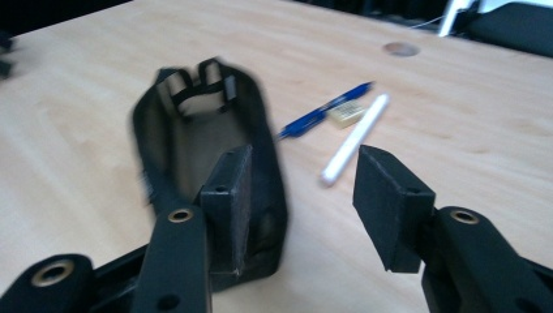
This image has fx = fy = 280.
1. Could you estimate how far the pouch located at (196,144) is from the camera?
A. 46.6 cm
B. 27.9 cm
B
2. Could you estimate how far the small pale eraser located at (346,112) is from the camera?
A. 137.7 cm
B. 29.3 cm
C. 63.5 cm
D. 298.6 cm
B
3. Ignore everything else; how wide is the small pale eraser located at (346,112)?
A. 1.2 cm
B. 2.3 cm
B
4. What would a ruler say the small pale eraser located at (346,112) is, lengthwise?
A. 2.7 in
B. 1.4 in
B
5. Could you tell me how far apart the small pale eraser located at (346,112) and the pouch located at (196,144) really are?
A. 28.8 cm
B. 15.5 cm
B
